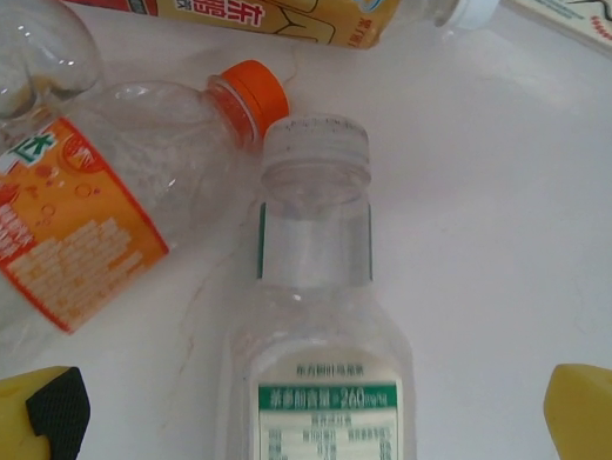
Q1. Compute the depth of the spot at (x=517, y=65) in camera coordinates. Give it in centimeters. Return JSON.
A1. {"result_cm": 22.6}

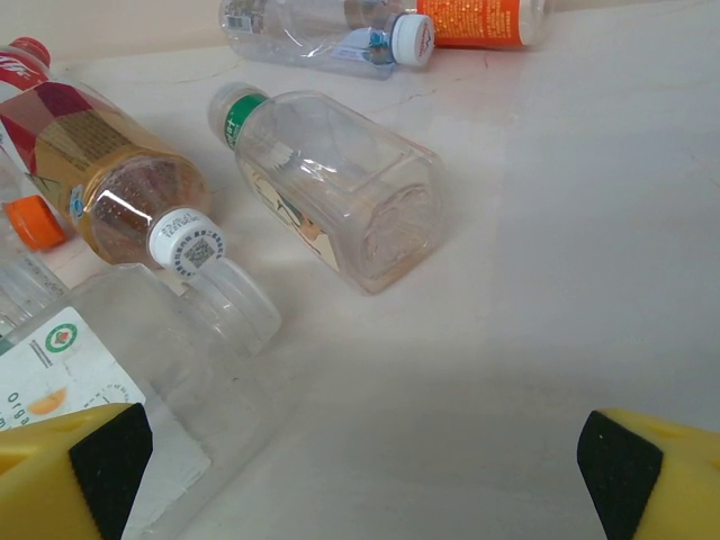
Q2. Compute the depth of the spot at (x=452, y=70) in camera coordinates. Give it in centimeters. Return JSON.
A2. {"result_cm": 32.9}

